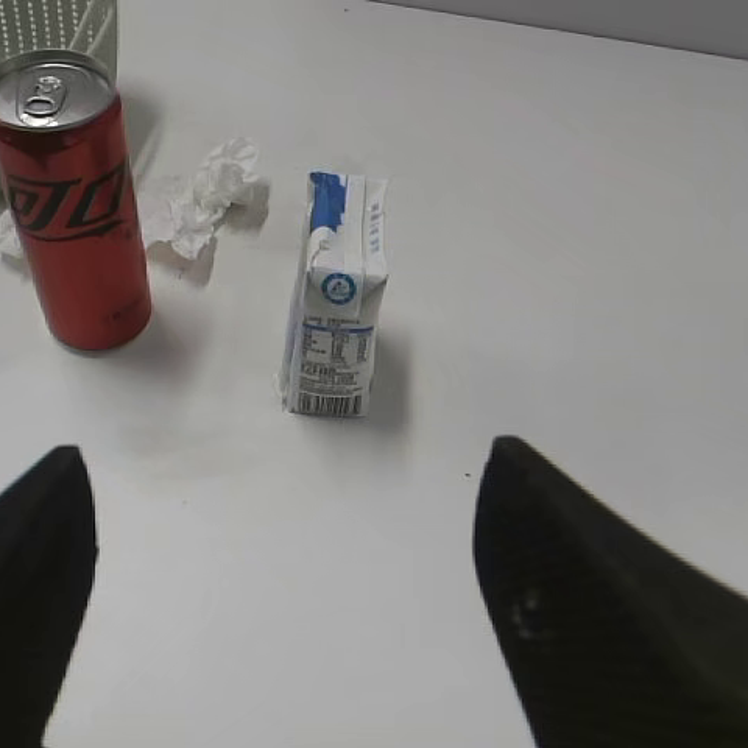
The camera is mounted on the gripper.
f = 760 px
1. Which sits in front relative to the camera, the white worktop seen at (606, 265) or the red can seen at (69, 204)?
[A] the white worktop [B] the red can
[B] the red can
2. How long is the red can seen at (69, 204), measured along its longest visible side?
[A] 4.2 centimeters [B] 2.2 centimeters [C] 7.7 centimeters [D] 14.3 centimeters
[D] 14.3 centimeters
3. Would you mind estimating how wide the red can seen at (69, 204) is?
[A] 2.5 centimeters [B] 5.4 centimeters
[B] 5.4 centimeters
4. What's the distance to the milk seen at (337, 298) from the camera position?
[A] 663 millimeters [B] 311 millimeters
[B] 311 millimeters
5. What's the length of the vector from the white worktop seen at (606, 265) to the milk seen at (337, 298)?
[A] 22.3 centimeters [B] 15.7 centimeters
[A] 22.3 centimeters
